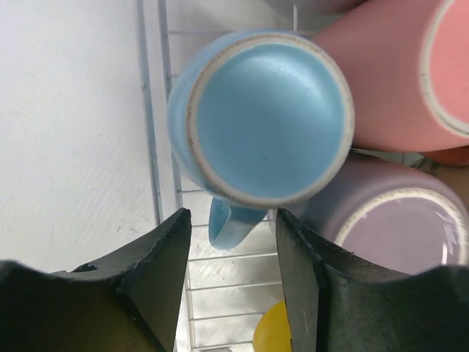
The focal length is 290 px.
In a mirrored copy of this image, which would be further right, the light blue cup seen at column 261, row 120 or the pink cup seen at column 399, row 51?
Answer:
the light blue cup
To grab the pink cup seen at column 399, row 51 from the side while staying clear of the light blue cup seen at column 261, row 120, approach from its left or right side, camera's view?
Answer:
right
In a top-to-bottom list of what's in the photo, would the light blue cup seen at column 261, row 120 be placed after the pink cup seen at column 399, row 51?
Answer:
yes
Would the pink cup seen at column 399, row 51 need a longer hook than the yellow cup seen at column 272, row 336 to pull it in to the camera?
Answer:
no
